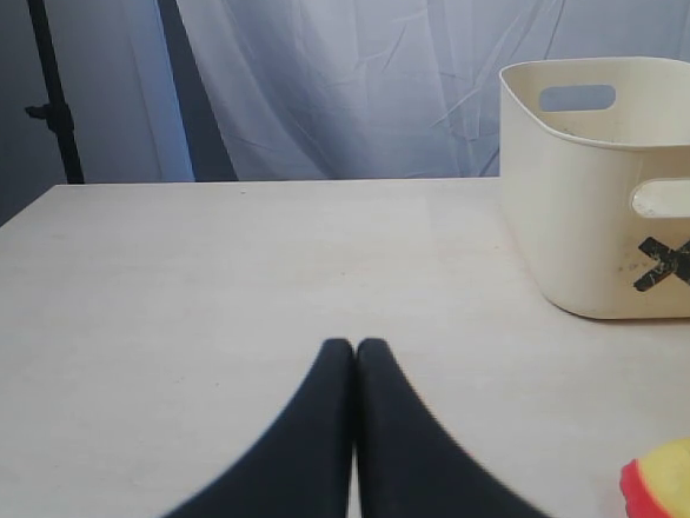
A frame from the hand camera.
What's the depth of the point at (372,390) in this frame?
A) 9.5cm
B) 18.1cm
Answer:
A) 9.5cm
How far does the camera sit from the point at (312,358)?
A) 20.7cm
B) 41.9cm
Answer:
B) 41.9cm
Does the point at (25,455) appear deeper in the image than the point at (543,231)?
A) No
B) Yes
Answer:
A) No
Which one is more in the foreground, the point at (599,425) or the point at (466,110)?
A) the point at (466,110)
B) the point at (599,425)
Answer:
B) the point at (599,425)
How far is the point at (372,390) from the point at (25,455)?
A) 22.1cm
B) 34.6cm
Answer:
B) 34.6cm
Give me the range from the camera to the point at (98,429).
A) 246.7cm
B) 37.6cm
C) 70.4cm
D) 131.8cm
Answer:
B) 37.6cm
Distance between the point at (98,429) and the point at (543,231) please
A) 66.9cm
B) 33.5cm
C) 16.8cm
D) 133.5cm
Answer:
B) 33.5cm
